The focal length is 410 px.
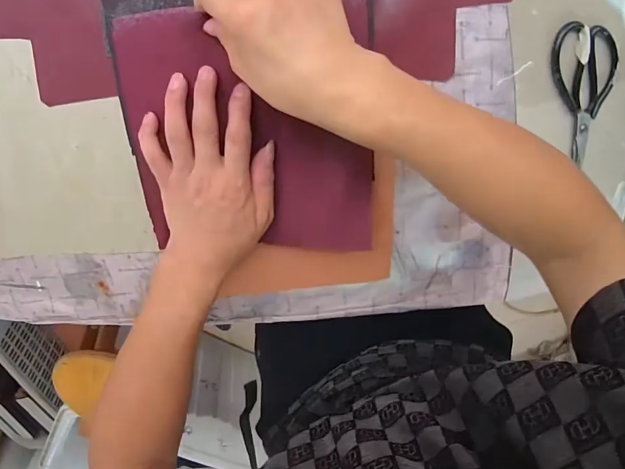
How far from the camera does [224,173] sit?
0.334m

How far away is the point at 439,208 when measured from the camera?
0.418 meters

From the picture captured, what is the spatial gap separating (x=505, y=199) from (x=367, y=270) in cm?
21.3

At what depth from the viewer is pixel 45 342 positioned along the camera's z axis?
1307 millimetres

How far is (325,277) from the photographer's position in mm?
443

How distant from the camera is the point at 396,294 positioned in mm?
470

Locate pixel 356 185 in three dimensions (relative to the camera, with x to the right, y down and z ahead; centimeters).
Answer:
(4.1, -4.5, 37.5)

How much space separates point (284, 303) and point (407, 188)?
18.6 centimetres

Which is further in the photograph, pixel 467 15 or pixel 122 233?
pixel 122 233

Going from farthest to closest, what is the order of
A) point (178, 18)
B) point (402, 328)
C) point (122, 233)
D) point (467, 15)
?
point (402, 328), point (122, 233), point (467, 15), point (178, 18)

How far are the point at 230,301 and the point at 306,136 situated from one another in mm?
208

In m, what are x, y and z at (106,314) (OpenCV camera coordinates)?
(-0.248, 0.100, 0.441)

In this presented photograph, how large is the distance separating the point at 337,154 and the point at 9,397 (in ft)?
5.522

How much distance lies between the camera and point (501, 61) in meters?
0.343

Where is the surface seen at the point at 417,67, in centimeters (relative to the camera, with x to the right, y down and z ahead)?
(9.8, -14.9, 33.7)

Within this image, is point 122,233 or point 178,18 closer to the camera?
point 178,18

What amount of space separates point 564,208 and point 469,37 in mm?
189

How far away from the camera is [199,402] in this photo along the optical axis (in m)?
1.155

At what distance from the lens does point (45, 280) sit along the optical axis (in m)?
0.418

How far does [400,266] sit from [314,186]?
0.146 m

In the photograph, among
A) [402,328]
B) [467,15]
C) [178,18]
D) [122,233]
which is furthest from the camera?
[402,328]

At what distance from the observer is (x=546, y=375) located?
23.0 centimetres
